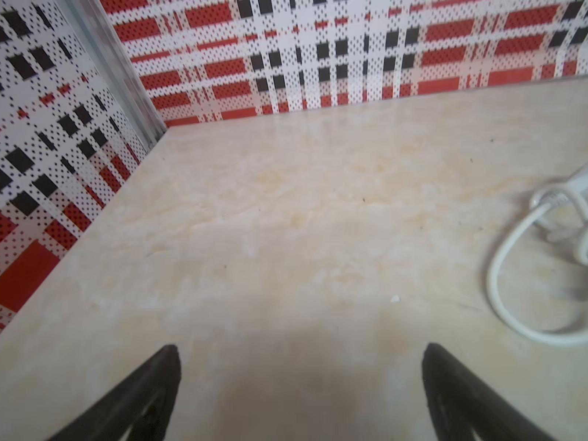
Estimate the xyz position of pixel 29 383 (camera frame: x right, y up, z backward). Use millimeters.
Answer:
(-190, -109, -185)

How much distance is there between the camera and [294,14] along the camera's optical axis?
0.370 m

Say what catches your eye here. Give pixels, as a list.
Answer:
- coiled white cable (554, 236)

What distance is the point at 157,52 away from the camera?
40.8cm

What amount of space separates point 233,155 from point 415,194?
0.242 metres

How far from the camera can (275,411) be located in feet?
0.484

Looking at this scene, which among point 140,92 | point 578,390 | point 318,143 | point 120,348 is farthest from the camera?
point 140,92

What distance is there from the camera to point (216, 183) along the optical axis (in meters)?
0.314

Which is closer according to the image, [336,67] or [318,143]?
[318,143]

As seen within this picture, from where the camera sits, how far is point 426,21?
368 millimetres

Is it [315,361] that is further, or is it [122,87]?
[122,87]

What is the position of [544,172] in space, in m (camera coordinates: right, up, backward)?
(0.245, 0.044, -0.235)

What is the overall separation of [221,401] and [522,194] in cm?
29.2

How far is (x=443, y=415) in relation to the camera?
81 millimetres

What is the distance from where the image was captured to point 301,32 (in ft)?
1.264

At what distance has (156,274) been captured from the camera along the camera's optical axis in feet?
0.762

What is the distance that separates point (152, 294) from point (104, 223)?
137 millimetres

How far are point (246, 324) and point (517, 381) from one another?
0.168m
